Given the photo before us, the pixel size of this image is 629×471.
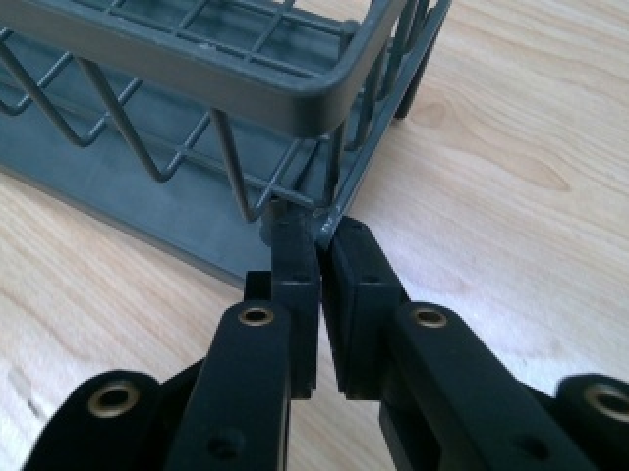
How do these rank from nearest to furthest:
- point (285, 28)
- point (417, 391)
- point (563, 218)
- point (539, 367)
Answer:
point (417, 391)
point (539, 367)
point (563, 218)
point (285, 28)

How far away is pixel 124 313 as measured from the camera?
14.2cm

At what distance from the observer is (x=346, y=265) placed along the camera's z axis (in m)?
0.084

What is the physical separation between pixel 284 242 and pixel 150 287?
7.3 centimetres

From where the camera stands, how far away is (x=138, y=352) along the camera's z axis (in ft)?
0.449

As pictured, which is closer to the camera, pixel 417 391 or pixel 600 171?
pixel 417 391

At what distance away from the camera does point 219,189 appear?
150 millimetres

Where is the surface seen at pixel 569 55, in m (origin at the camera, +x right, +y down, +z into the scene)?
(0.111, -0.079, 0.195)

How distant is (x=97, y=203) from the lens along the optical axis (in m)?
0.149

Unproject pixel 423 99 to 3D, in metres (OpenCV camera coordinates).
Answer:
(0.045, -0.057, 0.183)

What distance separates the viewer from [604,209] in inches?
6.44

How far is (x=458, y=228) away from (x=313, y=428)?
0.085 metres

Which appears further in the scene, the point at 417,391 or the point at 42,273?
the point at 42,273

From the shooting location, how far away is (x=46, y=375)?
0.133 metres

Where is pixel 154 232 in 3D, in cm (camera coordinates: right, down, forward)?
(-5.4, -0.1, 14.0)

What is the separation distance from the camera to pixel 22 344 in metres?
0.136

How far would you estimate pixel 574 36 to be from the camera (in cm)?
20.0

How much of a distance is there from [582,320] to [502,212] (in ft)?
0.144

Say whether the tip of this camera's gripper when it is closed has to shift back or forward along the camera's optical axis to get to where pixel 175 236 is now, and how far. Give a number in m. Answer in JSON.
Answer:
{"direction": "forward", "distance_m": 0.027}

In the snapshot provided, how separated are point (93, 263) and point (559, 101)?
195mm

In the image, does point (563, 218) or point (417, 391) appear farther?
point (563, 218)

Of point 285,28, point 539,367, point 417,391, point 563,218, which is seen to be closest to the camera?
point 417,391

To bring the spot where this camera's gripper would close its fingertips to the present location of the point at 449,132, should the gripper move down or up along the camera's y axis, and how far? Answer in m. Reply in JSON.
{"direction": "up", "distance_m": 0.048}

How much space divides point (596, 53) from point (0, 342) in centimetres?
26.3

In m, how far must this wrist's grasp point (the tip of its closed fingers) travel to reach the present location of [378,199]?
0.059

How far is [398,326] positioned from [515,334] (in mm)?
90

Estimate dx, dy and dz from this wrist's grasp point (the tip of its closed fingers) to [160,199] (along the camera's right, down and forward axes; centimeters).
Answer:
(-5.5, -1.9, 3.6)
